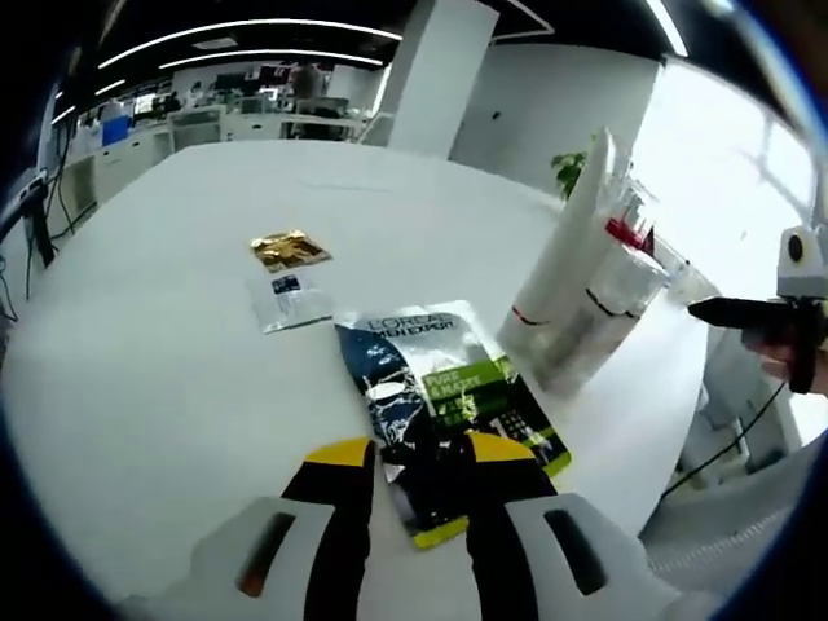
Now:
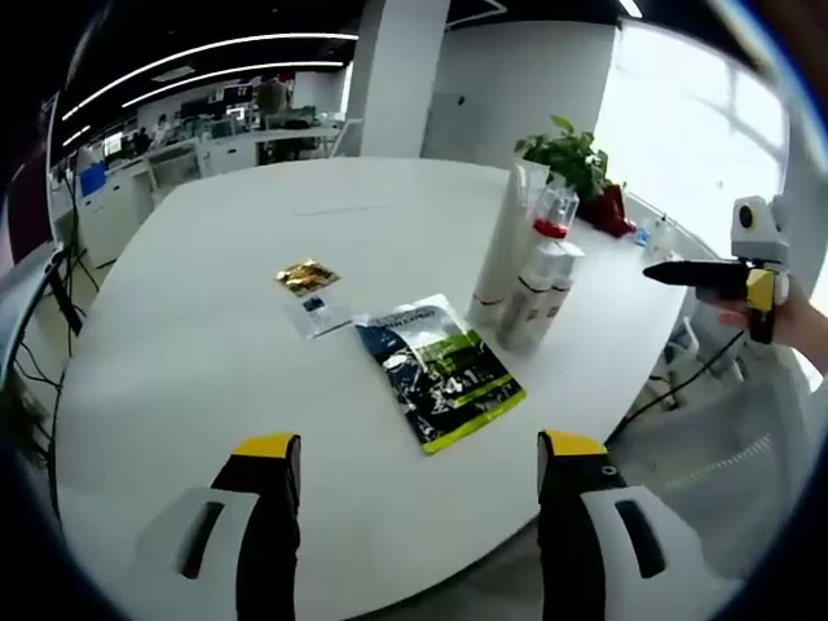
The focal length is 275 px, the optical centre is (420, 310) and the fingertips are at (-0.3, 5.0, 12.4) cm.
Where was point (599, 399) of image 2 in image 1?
[646, 467]
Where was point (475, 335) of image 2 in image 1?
[509, 365]
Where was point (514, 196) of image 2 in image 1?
[594, 183]
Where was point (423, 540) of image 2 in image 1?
out of view
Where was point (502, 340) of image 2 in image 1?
[542, 378]
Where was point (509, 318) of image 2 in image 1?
[561, 347]
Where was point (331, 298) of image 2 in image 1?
[311, 282]
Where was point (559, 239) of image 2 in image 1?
[636, 250]
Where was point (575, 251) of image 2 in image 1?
[656, 267]
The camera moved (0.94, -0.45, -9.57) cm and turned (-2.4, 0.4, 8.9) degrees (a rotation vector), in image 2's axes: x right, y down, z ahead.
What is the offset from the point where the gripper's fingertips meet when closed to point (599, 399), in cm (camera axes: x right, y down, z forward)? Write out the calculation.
In image 1: (646, 467)
Lens distortion: too large to triangulate
Estimated depth ≈ 25.2 cm
Right of the camera ≈ 20.4 cm
Down from the camera ≈ 10.1 cm
From the fingertips = (right, down, depth) − fingertips = (20.4, 10.1, 25.2) − (-0.3, 5.0, 12.4) = (20.7, 5.1, 12.8) cm
Between the fingers? no
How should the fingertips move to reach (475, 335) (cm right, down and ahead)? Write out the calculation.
In image 1: (509, 365)
Lens distortion: small
With the camera's turn undone = (509, 365) rotated by (2.4, -0.4, -8.9) degrees = (513, 339)
Disparity in x = 513 − 475 = 38 px
Pixels from centre = 513 − 420 = 93 px
Depth = (focal length × move right − pixels from centre × move ahead) ÷ disparity = (275 × 0.94 − 93 × (-9.57)) ÷ 38 = (258.5 − (-890.01)) ÷ 38 = 1148.51 ÷ 38 = 30.2 cm
Right of the camera = (x − centre x) × depth ÷ focal length = (475 − 420) × 30.2 ÷ 275 = 6.0 cm
Down from the camera = (y − centre y) × depth ÷ focal length = (335 − 310) × 30.2 ÷ 275 = 2.7 cm
From the fingertips = (right, down, depth) − fingertips = (6.0, 2.7, 30.2) − (-0.3, 5.0, 12.4) = (6.3, -2.3, 17.8) cm
Between the fingers? no
